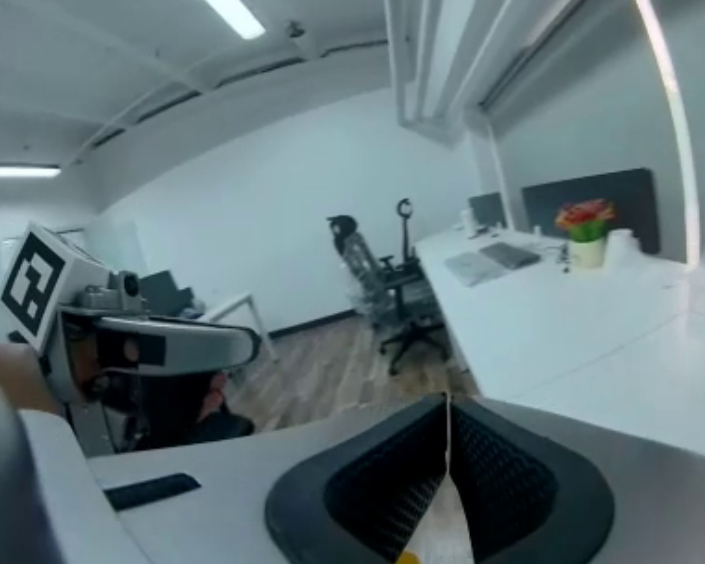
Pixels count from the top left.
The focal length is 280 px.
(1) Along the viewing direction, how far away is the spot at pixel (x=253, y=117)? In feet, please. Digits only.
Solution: 10.4
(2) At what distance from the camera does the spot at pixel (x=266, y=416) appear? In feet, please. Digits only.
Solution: 6.7
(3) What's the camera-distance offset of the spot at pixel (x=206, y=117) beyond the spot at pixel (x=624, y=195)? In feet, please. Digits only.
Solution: 9.1
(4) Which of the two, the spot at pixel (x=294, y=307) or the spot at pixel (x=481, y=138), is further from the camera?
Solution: spot at pixel (x=294, y=307)
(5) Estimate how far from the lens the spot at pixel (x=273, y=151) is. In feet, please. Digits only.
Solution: 10.5
